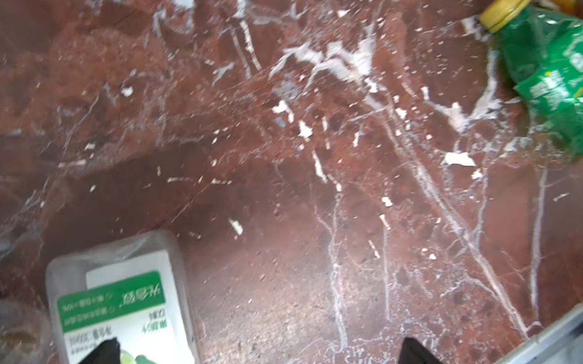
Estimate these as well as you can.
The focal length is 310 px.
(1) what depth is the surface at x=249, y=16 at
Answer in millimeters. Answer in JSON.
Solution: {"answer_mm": 224}
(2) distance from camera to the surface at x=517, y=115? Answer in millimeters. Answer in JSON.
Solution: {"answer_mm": 288}
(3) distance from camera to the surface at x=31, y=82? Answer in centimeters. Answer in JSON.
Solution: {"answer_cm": 17.9}
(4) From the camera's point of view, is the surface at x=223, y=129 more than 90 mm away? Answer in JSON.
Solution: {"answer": true}
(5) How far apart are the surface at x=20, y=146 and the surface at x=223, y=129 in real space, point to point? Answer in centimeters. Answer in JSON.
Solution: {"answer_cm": 12.8}
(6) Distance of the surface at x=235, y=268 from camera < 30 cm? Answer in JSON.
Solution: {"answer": true}
